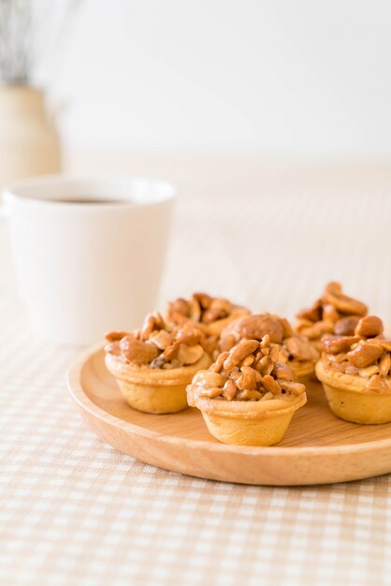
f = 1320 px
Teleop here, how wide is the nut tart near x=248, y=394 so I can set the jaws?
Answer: The nut tart near x=248, y=394: about 4.2 cm.
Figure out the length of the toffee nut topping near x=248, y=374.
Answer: Maybe 4.1 cm.
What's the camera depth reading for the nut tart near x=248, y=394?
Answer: The nut tart near x=248, y=394 sits about 53.4 cm away.
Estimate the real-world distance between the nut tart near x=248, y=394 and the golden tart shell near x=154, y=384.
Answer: The distance is about 5.6 cm.
